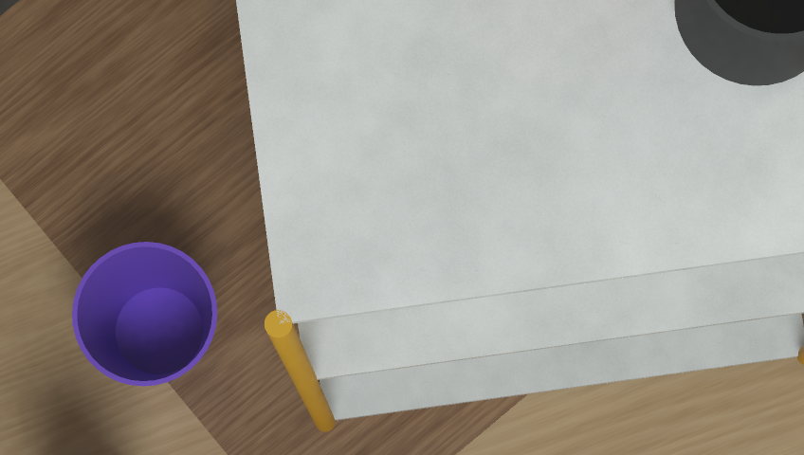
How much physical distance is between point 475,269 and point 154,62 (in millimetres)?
582

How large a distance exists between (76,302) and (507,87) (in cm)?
48.7

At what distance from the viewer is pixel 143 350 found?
1772 millimetres

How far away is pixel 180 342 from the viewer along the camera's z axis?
177.2cm

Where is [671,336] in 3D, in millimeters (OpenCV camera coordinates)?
(169, 68, 1766)

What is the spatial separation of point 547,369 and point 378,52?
0.52m

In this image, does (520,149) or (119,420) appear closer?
(520,149)

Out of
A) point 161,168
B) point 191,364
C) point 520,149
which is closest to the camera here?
point 520,149

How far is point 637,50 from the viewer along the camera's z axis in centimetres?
128.3

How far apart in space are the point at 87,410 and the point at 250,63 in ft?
1.77

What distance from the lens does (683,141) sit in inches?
50.26

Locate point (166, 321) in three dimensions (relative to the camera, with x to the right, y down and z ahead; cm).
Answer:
(-14.8, 5.9, 177.4)

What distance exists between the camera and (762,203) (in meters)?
1.27

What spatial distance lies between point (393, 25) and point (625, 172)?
12.5 cm

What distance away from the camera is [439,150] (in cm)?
127.8

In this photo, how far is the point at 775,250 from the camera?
126.8 cm

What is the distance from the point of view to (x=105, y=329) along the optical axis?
5.743 feet

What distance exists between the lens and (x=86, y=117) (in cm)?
180.0

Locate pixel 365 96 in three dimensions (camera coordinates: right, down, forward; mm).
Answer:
(-17, -60, 1282)

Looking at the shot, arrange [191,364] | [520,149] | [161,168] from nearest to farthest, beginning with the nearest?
[520,149], [191,364], [161,168]

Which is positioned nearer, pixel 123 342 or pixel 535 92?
pixel 535 92

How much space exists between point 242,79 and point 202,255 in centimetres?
11.6
